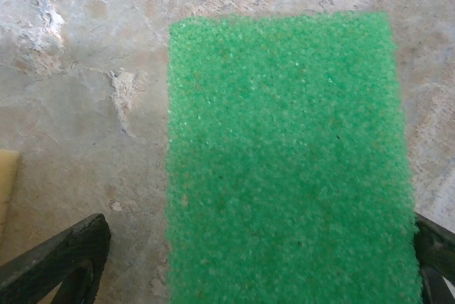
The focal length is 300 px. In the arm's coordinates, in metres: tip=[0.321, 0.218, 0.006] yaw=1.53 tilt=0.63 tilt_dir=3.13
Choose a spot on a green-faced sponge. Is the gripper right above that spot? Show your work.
Green-faced sponge: at (290, 158)
Spot straight below the gripper: (253, 230)
Gap right in the picture ≈ 0.012 m
Gap up in the picture ≈ 0.023 m
Picture right, in the arm's axes = (cos(yaw), sin(yaw)) = (cos(1.53), sin(1.53)) = (0.041, 0.999)
Picture up, in the arm's axes = (-sin(yaw), cos(yaw)) = (-0.999, 0.041)
Move = gap right * picture right + gap up * picture up = 0.012 * (0.041, 0.999) + 0.023 * (-0.999, 0.041) = (-0.022, 0.013) m
New position = tip + move = (0.321, 0.218) + (-0.022, 0.013) = (0.299, 0.231) m
Distance to move = sqrt((-0.022)^2 + 0.013^2) = 0.026 m
Lined up (within 0.02 m)? 0.026 >= 0.02, so no
